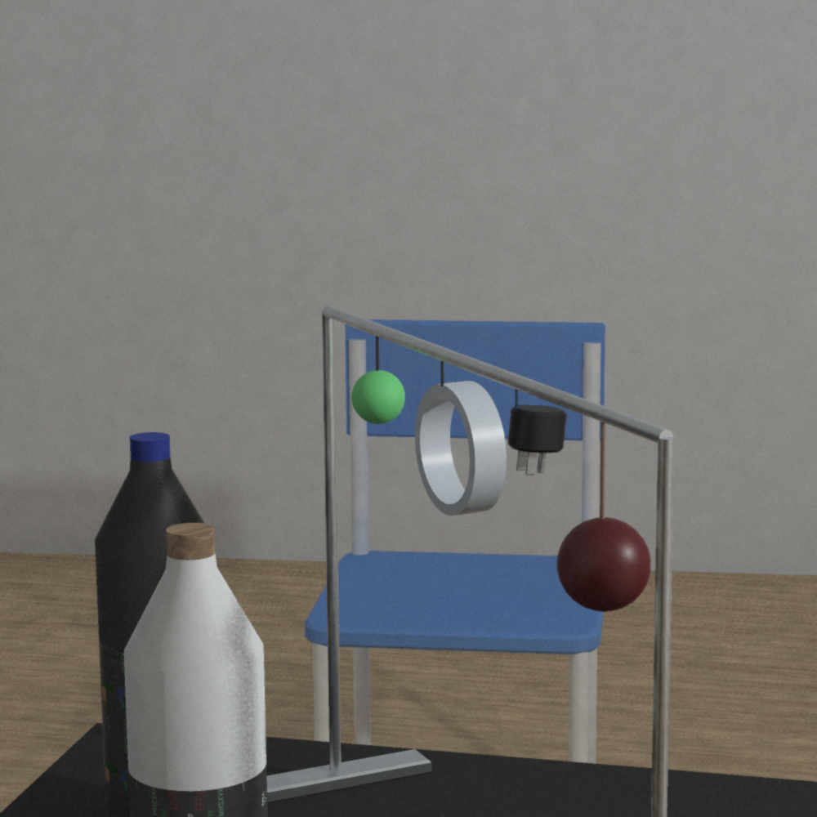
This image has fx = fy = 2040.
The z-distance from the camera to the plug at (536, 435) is 1.3 m.
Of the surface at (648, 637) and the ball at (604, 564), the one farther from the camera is the surface at (648, 637).
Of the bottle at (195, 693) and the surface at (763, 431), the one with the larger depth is the surface at (763, 431).
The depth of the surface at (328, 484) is 1.6 m.
